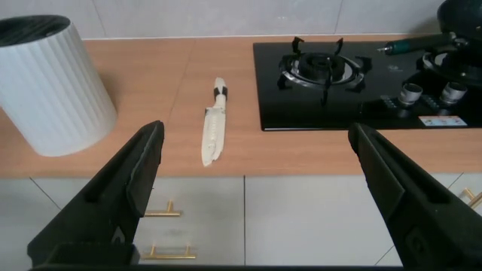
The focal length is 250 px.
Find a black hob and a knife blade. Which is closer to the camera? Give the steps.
Black hob: pixel (334, 85), depth ≈ 56.0 cm
Knife blade: pixel (215, 113), depth ≈ 48.7 cm
Depths: 48.7 < 56.0
Closer to the camera: knife blade
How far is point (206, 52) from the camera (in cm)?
68.2
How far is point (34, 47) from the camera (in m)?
0.345
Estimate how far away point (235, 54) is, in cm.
66.6
